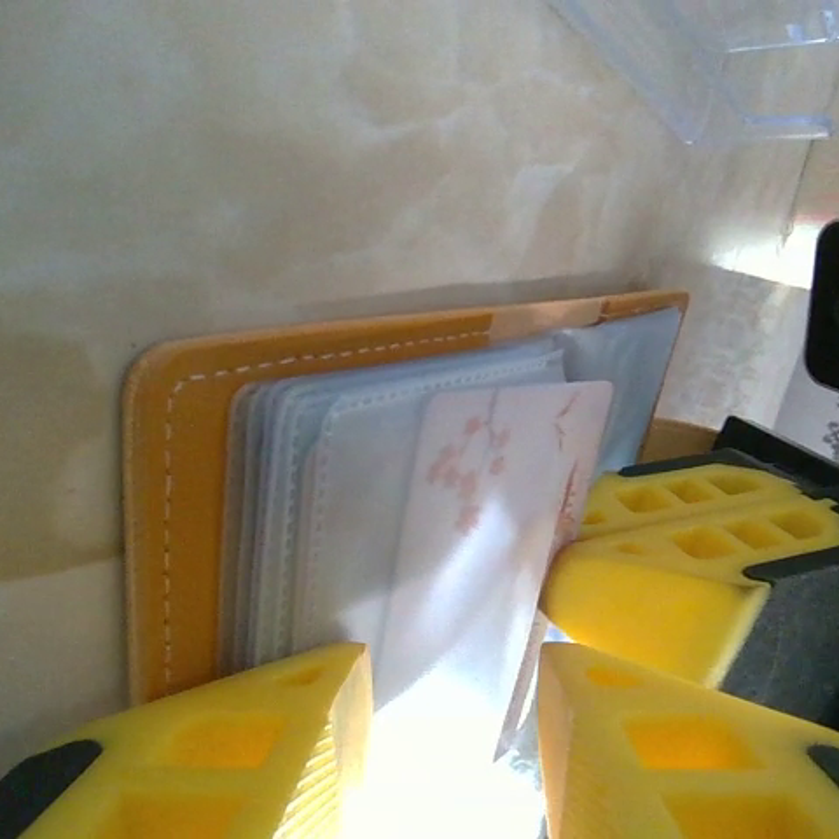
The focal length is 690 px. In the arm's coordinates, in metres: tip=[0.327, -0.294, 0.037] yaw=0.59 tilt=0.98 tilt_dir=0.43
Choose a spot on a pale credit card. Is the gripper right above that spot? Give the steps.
Pale credit card: at (499, 507)
Going straight down, the gripper lands at: (386, 639)
Offset right in the image ≈ 0.027 m
Offset up in the image ≈ 0.007 m
Image right, in the arm's axes = (cos(yaw), sin(yaw)) = (cos(0.59), sin(0.59)) = (0.831, 0.556)
Image up, in the arm's axes = (-sin(yaw), cos(yaw)) = (-0.556, 0.831)
Move = offset right × image right + offset up × image up = 0.027 × (0.831, 0.556) + 0.007 × (-0.556, 0.831) = (0.019, 0.021) m
New position = tip + move = (0.327, -0.294) + (0.019, 0.021) = (0.346, -0.273) m
Length of the move = √(0.019² + 0.021²) = 0.028 m
Lined up (within 0.02 m)? 0.028 ≥ 0.02, so no
